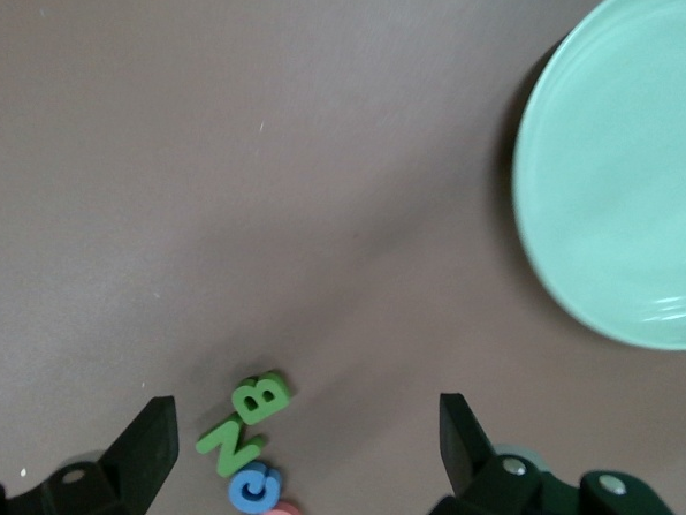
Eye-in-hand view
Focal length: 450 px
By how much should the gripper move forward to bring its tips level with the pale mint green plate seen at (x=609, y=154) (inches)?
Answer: 3.6 inches.
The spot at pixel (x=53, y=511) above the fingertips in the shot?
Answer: No.
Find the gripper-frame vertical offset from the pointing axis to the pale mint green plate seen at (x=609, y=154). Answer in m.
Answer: Move 0.097 meters up.
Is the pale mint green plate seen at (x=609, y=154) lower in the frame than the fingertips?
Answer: No.
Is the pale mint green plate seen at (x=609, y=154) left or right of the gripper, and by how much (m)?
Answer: Something like 0.162 meters to the right.
